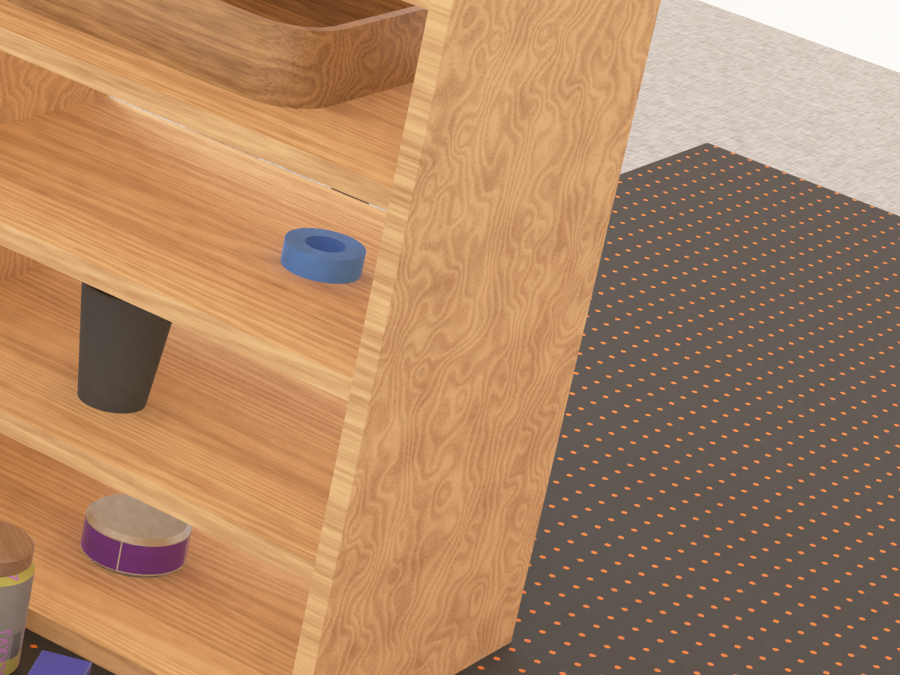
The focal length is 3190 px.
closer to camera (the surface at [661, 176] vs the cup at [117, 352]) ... The cup at [117, 352]
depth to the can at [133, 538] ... 250 cm
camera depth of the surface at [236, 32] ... 227 cm
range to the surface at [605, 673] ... 256 cm
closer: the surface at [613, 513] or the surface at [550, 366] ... The surface at [550, 366]
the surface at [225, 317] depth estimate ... 228 cm
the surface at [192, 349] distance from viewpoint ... 258 cm
